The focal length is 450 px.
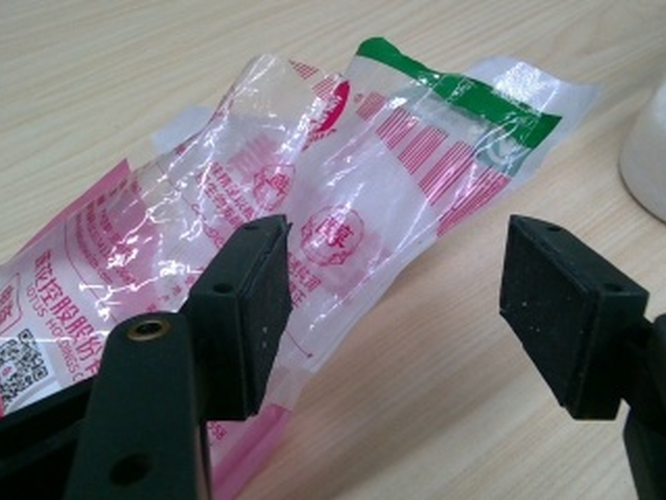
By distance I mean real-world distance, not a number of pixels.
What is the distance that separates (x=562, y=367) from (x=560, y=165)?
170mm

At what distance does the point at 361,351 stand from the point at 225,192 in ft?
0.26

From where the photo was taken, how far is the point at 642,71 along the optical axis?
25.6 cm

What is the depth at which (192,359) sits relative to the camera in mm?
68

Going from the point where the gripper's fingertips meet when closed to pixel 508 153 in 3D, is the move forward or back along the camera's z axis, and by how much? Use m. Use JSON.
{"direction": "forward", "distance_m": 0.018}

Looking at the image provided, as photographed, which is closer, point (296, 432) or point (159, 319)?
point (159, 319)

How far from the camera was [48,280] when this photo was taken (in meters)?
0.17

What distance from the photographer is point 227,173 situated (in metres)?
0.17

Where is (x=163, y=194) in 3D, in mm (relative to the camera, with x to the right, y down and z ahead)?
(-61, -20, 168)

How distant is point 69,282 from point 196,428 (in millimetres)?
131

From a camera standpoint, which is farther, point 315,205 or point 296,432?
point 296,432

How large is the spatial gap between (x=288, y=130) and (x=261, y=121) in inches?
0.45

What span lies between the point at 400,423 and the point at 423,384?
17 mm

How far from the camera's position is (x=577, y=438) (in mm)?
151

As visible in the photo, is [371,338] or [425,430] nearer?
[425,430]

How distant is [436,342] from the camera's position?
0.18m

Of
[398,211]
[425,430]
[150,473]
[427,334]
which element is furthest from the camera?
[427,334]

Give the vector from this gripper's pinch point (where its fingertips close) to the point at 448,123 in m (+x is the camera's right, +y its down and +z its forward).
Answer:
(0.017, -0.041, 0.028)

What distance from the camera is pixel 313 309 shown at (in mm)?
131

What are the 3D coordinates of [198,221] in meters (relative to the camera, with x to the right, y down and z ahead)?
(-0.047, -0.010, 0.164)

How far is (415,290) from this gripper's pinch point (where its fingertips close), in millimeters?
84

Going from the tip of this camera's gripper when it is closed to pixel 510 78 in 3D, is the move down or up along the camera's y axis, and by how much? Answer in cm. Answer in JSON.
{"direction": "up", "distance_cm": 5.6}

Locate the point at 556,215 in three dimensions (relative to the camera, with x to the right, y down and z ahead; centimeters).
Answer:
(10.5, -1.6, 20.4)

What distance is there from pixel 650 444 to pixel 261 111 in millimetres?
153

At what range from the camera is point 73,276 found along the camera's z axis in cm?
16.4

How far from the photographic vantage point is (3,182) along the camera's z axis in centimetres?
25.9

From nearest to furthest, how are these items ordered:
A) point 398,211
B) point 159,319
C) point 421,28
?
1. point 159,319
2. point 398,211
3. point 421,28
